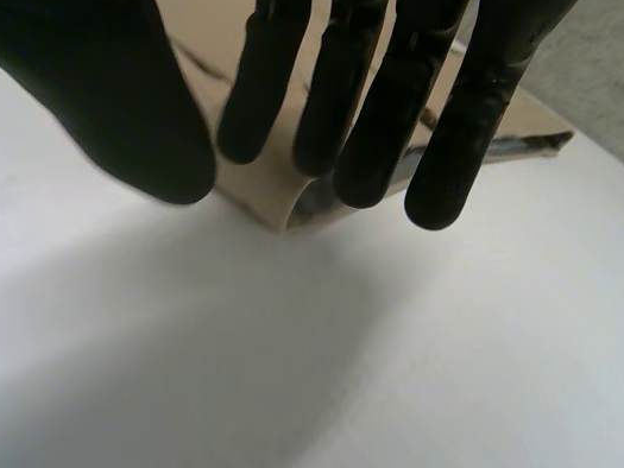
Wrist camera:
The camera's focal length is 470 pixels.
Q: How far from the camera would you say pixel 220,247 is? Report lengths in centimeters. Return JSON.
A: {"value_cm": 16.6}
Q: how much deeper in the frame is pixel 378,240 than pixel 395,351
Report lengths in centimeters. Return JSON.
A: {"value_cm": 4.3}
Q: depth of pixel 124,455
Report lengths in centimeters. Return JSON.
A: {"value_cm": 10.7}
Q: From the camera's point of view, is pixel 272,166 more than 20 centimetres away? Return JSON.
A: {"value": false}
